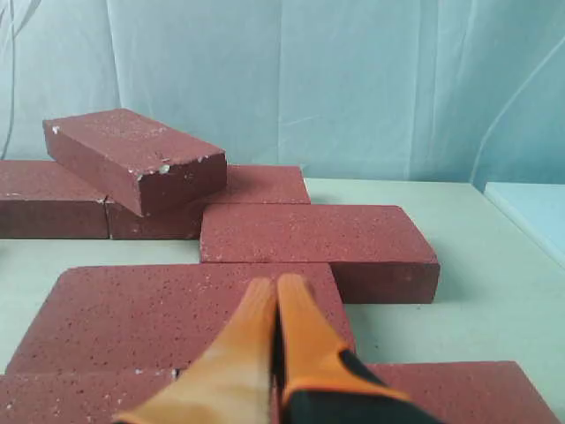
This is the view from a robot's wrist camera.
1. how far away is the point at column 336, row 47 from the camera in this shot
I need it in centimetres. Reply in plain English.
The distance between the lens and the point at column 336, row 47 is 66.2cm.
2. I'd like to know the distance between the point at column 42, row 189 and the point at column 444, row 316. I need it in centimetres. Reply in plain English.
The segment joining the point at column 42, row 189 and the point at column 444, row 316 has a length of 45.6cm.
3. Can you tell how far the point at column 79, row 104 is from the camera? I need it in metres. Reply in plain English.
Relative to the camera, the point at column 79, row 104 sits at a depth of 0.689m.
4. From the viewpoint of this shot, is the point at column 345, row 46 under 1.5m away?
yes
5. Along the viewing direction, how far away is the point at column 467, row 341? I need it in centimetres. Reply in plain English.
The estimated depth of the point at column 467, row 341 from the camera is 39.9cm.
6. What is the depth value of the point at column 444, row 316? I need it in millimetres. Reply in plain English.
In this image, the depth of the point at column 444, row 316 is roughly 428mm.
